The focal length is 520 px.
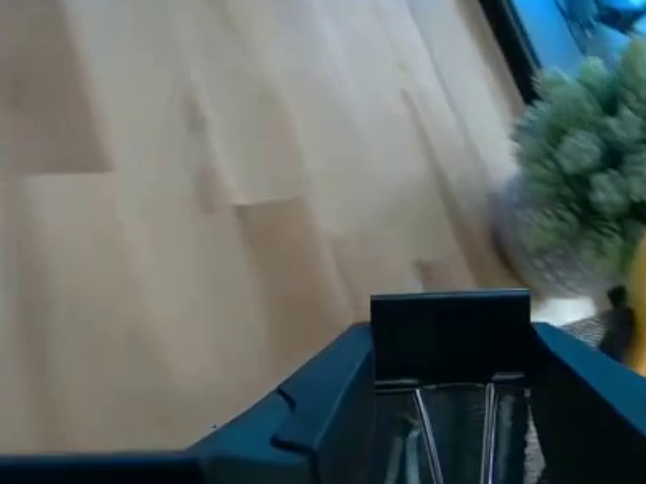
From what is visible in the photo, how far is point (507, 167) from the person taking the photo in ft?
1.21

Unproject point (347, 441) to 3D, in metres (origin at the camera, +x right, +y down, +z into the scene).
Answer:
(0.004, 0.028, 0.073)

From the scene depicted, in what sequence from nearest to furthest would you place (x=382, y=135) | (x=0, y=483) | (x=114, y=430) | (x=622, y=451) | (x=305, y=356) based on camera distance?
1. (x=0, y=483)
2. (x=622, y=451)
3. (x=114, y=430)
4. (x=305, y=356)
5. (x=382, y=135)

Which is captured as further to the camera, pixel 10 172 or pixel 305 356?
pixel 305 356

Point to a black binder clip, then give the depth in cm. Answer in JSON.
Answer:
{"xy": [451, 338], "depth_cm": 9.7}

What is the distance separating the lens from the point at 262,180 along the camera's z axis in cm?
25.7

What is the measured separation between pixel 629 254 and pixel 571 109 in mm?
79

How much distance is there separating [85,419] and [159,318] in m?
0.04

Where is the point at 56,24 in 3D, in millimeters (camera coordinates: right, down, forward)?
(-107, -89, 235)

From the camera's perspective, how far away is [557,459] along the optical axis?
0.08 metres

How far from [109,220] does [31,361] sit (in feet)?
0.19

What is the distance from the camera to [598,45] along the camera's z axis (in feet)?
9.18

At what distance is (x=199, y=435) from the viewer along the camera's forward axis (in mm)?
198

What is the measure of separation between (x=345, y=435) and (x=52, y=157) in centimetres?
18.3

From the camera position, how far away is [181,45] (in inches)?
10.34

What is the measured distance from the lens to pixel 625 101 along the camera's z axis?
0.24 m

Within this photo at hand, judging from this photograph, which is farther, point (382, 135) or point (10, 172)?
point (382, 135)

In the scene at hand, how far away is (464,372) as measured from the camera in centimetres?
9.8
